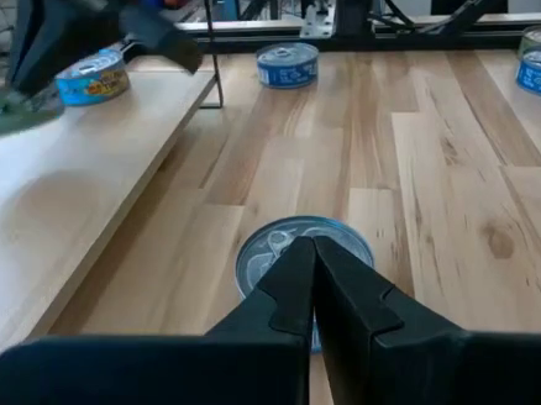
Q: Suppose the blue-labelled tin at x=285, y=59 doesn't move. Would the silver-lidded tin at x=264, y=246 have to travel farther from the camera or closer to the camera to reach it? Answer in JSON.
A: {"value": "farther"}
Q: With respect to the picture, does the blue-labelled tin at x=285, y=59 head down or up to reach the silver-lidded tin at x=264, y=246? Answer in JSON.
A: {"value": "down"}
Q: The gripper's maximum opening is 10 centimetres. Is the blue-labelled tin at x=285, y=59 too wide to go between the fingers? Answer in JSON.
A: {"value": false}
